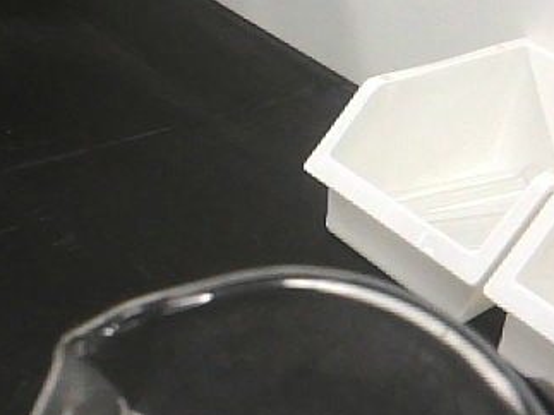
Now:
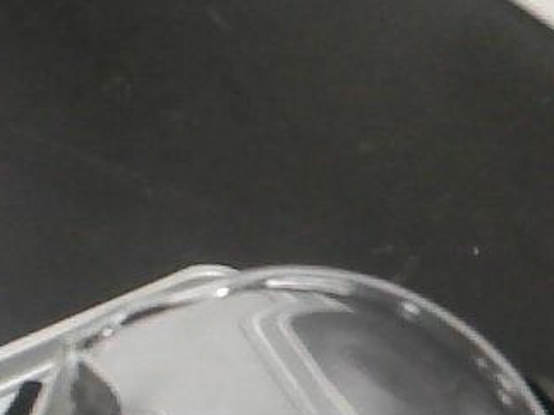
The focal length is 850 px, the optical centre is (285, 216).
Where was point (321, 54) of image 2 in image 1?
hidden
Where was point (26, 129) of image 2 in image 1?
[14, 365]
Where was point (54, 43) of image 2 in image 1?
[26, 297]
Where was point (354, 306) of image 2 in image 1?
moved
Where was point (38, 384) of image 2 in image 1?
on the gripper
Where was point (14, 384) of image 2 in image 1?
out of view
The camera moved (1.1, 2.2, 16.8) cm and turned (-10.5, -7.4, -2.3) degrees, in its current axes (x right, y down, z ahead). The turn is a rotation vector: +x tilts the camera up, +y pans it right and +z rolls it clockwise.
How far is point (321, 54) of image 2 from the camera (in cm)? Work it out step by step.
Match in image 1: hidden, so can't triangulate
Depth by eye ~ 38.8 cm
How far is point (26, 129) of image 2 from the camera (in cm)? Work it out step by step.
Match in image 1: (14, 365)
Lens distortion: small
Without the rotation = (14, 365) rotated by (10.5, 7.4, 2.3) degrees = (131, 197)
Disparity in x = 131 - 26 = 105 px
Pixels from centre = 131 - 285 = -154 px
Depth = (focal length * move right - pixels from centre * move ahead) / disparity = (850 * 1.1 - (-154) * 16.8) / 105 = (935 - (-2587.2)) / 105 = 3522.2 / 105 = 33.5 cm
